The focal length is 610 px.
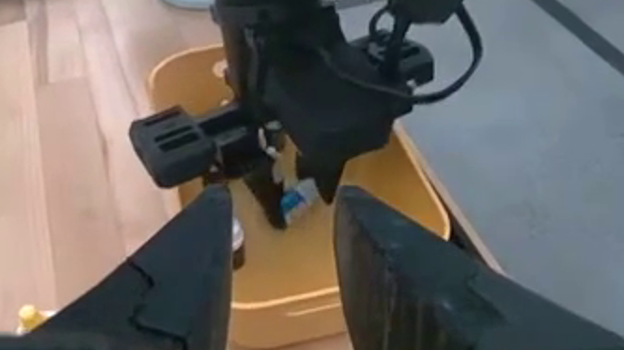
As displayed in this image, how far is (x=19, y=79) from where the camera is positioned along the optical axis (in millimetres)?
507

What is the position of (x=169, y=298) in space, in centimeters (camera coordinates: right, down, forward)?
(-1.6, 1.4, 6.8)

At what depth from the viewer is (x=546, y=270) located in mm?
1398

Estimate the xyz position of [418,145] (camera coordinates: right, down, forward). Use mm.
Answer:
(269, -81, 1625)

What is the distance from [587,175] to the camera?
1.586m

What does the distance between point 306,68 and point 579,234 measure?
1.309 meters

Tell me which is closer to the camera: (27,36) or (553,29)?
(27,36)

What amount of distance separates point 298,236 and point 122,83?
21.7cm

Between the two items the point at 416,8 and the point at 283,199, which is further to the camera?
the point at 283,199

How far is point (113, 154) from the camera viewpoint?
0.458 metres

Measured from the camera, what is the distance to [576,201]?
1532mm

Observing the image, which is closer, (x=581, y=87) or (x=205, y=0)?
(x=205, y=0)

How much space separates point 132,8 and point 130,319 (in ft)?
1.883

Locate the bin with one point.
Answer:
[420, 214]

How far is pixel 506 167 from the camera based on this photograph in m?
1.586

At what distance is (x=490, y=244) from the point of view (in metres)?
1.435

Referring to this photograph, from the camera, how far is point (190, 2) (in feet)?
1.903

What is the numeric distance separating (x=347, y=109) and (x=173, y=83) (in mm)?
172
